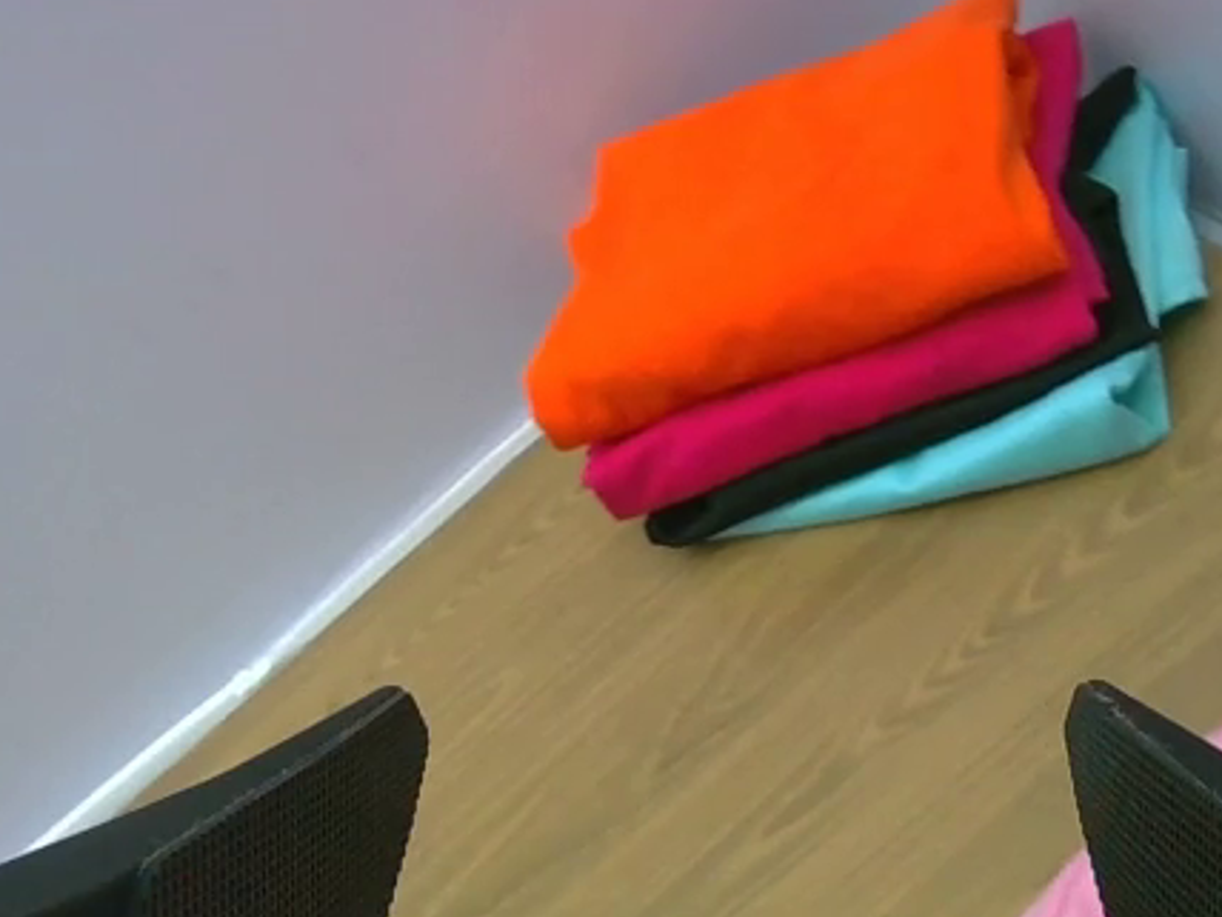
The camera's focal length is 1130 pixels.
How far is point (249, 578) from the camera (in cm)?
63.6
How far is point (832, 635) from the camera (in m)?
0.44
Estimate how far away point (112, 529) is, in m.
0.59
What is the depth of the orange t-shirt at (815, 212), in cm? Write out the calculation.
True size ≈ 21.2 cm
Endpoints: (554, 319), (1025, 127)
Size in pixels = √((1025 - 554)² + (319 - 127)²) = 509 px
Depth = focal length · true size / size in pixels = 1130 · 21.2 / 509 = 47.1 cm
